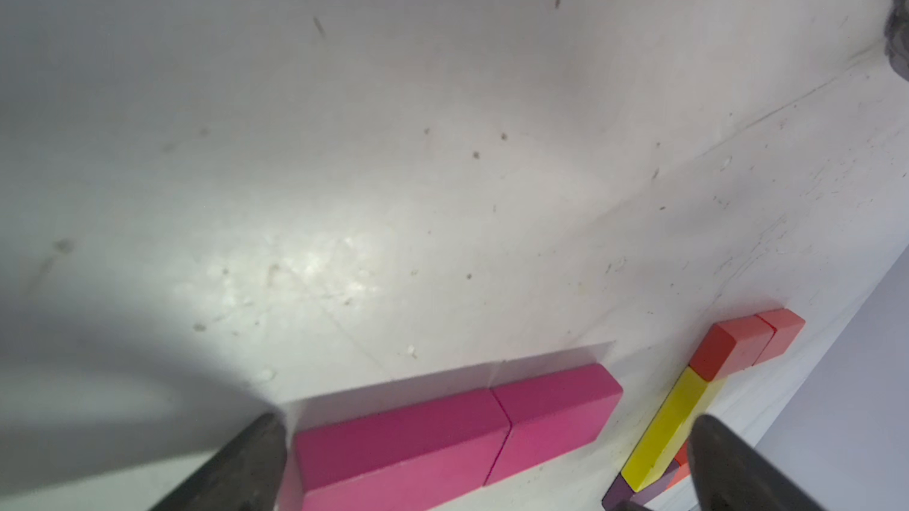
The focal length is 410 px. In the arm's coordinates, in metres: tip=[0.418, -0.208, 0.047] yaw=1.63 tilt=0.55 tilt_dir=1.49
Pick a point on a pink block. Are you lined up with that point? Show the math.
Pink block: at (558, 407)
Where the gripper would land: (443, 354)
Offset right in the picture: about 0.037 m
Offset up in the picture: about -0.037 m
Picture right, in the arm's axes = (cos(yaw), sin(yaw)) = (cos(1.63), sin(1.63)) = (-0.059, 0.998)
Picture up, in the arm's axes = (-sin(yaw), cos(yaw)) = (-0.998, -0.059)
Move = offset right * picture right + offset up * picture up = 0.037 * (-0.059, 0.998) + (-0.037) * (-0.998, -0.059) = (0.035, 0.039) m
New position = tip + move = (0.418, -0.208) + (0.035, 0.039) = (0.453, -0.169) m
Distance to move = sqrt(0.035^2 + 0.039^2) = 0.052 m
Lined up (within 0.02 m)? 0.052 >= 0.02, so no
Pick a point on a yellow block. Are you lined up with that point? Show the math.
Yellow block: at (687, 402)
Where the gripper would land: (443, 354)
Offset right in the picture: about 0.149 m
Offset up in the picture: about -0.126 m
Picture right, in the arm's axes = (cos(yaw), sin(yaw)) = (cos(1.63), sin(1.63)) = (-0.059, 0.998)
Picture up, in the arm's axes = (-sin(yaw), cos(yaw)) = (-0.998, -0.059)
Move = offset right * picture right + offset up * picture up = 0.149 * (-0.059, 0.998) + (-0.126) * (-0.998, -0.059) = (0.117, 0.156) m
New position = tip + move = (0.418, -0.208) + (0.117, 0.156) = (0.535, -0.052) m
Distance to move = sqrt(0.117^2 + 0.156^2) = 0.195 m
Lined up (within 0.02 m)? 0.195 >= 0.02, so no
